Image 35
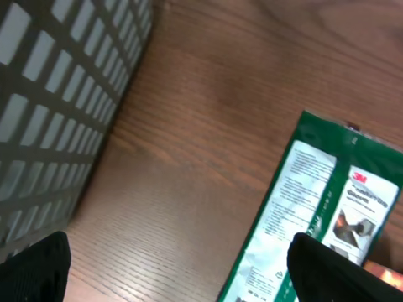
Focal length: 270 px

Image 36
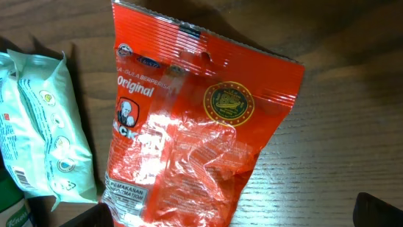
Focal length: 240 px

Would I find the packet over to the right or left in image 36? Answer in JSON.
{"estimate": "left"}
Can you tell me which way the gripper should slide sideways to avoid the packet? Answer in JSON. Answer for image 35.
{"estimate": "left"}
